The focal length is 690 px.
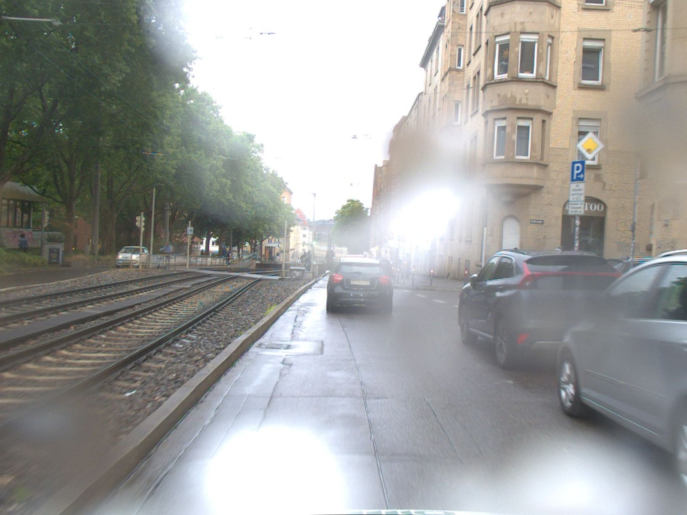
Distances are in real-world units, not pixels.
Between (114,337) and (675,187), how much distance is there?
11.5 metres

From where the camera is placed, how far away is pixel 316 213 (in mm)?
44278

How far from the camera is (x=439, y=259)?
1985 inches

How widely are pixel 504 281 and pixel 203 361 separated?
419 centimetres

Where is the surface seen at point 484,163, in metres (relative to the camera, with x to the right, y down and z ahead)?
(6.45, -4.09, 31.42)

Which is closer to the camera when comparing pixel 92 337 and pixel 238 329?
pixel 92 337

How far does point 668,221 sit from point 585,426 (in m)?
9.54

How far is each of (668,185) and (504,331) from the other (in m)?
7.52

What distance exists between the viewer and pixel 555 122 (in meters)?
30.7

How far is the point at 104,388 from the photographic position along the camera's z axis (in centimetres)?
762

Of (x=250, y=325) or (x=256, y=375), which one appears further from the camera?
(x=250, y=325)

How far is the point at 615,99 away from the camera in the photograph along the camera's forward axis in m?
30.5

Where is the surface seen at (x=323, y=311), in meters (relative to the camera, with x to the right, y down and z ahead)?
(-0.51, 1.32, 17.74)

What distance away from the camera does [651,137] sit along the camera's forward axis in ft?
49.2

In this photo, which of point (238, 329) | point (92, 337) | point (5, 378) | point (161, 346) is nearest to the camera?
point (5, 378)

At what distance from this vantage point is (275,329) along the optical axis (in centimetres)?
1367

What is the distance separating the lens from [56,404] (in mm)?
6308

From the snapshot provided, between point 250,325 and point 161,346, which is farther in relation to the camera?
point 250,325

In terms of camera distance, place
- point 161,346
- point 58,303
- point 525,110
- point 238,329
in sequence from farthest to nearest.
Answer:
1. point 525,110
2. point 58,303
3. point 238,329
4. point 161,346

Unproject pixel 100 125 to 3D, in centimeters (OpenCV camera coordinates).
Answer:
(-1380, -717, 3973)

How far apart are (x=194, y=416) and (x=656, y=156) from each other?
11.1m

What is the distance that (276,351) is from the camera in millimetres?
10718

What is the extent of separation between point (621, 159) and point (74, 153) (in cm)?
3322
